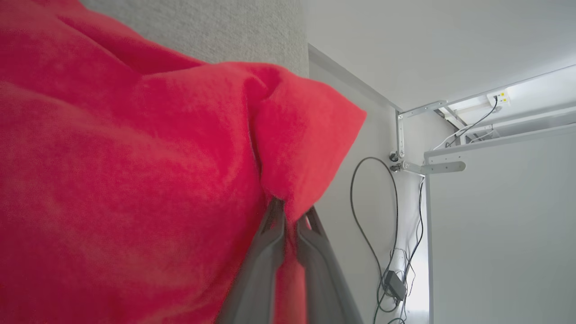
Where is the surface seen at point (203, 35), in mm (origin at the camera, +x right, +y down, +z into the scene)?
(-61, -93, 163)

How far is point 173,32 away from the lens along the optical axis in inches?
5.75

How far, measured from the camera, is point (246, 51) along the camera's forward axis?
0.195m

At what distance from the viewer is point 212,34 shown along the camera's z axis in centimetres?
16.9

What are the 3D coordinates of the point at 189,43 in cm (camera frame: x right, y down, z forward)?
(-6.8, -8.2, 15.3)

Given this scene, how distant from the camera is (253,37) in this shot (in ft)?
0.672

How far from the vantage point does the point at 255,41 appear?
0.673 ft

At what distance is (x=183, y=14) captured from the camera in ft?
0.507

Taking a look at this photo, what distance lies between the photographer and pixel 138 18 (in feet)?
0.433

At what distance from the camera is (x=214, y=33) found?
17.0 cm

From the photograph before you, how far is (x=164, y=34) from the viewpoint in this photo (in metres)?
0.142
